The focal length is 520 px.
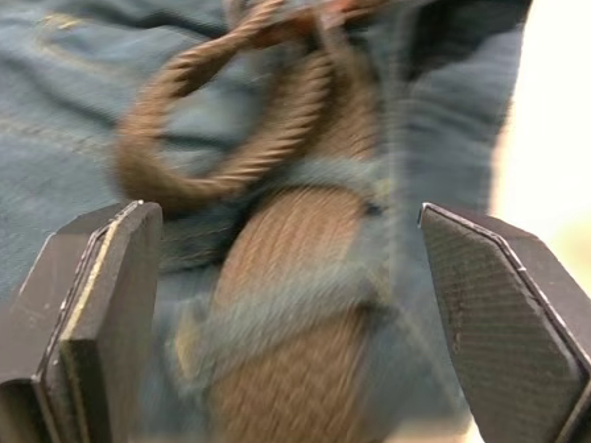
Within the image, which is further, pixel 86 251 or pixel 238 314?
pixel 238 314

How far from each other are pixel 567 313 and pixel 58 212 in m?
0.15

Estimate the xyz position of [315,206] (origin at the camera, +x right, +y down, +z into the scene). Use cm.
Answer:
(0.5, -0.4, 15.0)

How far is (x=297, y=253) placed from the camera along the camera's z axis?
0.447ft

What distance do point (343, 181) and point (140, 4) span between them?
171mm

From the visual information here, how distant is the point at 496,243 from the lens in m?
0.08

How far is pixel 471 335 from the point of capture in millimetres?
86

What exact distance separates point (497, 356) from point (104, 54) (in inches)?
8.30

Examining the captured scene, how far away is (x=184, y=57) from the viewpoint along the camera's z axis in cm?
18.3

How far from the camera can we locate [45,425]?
5.9cm

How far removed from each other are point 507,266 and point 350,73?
0.12 metres

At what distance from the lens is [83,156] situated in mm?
187

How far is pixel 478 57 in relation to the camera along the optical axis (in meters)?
0.22

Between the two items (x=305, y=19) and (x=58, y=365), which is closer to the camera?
(x=58, y=365)

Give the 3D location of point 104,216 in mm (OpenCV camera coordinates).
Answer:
(-31, -1, 81)

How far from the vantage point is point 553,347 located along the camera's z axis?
0.217 ft

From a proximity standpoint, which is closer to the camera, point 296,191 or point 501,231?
point 501,231

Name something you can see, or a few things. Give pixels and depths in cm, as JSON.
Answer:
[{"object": "dark-brown braided belt", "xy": [289, 393], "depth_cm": 12.1}]
